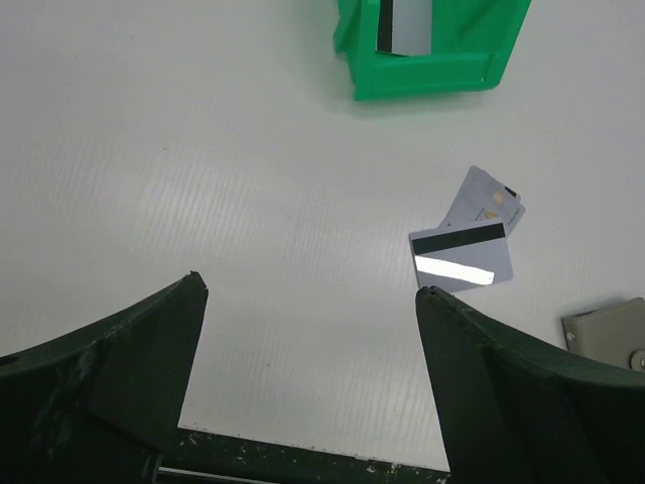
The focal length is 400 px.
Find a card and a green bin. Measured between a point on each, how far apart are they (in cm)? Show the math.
Card: pixel (462, 257), depth ≈ 32.4 cm
Green bin: pixel (476, 32), depth ≈ 30.9 cm
Offset across the image ≈ 17.8 cm
Depth offset = 32.4 - 30.9 = 1.5 cm
Total distance = √(offset across the image² + depth offset²) = √(17.8² + 1.5²) = 17.9 cm
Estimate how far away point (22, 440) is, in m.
0.065
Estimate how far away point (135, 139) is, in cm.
28.0
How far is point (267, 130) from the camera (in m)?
0.300
